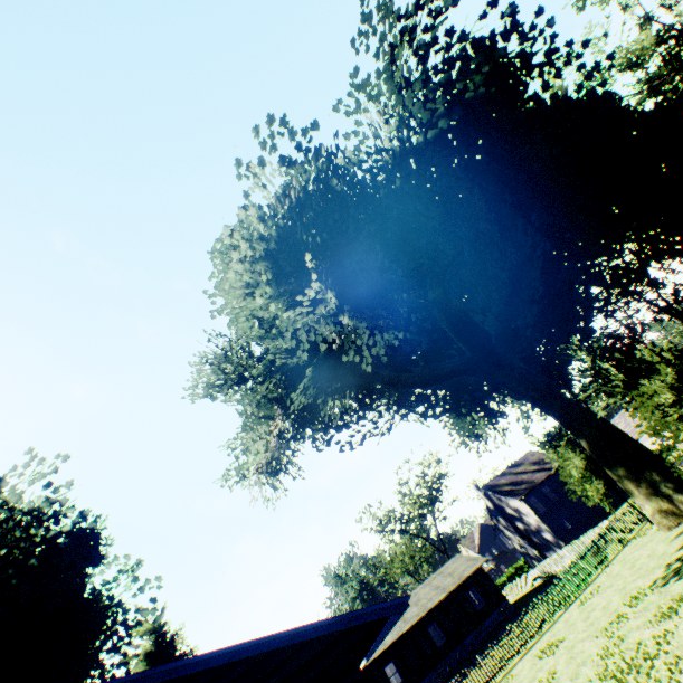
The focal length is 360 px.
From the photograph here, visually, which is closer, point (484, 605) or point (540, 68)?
point (540, 68)

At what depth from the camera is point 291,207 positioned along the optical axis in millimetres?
23768

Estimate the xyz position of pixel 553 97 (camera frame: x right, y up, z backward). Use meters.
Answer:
(8.57, 9.85, -14.41)

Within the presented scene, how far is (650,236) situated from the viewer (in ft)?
73.1

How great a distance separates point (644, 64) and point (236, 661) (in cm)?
4179

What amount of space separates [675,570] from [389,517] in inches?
1963

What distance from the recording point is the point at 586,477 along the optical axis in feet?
82.2

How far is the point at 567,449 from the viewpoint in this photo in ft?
85.0

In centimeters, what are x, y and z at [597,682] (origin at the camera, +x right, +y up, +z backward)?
(806, -1072, -1143)

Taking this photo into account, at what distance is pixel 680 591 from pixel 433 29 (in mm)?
21749

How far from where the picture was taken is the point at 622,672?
1077 cm

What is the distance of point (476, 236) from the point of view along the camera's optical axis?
849 inches

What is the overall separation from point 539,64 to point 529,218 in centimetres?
1168

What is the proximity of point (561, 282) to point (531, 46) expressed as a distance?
46.3 ft

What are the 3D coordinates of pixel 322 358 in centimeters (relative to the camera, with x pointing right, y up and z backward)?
(-111, -95, -2083)

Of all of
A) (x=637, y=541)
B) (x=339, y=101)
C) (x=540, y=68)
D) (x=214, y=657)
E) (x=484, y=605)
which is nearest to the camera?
(x=214, y=657)

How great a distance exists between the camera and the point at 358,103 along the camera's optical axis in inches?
642

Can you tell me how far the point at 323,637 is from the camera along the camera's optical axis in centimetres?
669

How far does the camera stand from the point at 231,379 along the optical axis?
2721cm

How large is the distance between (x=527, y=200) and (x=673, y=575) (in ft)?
58.2

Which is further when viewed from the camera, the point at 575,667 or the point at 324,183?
the point at 324,183

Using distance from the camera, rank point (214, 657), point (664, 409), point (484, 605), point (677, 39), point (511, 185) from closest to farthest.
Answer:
point (214, 657) → point (664, 409) → point (511, 185) → point (677, 39) → point (484, 605)

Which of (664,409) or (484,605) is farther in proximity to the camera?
(484,605)
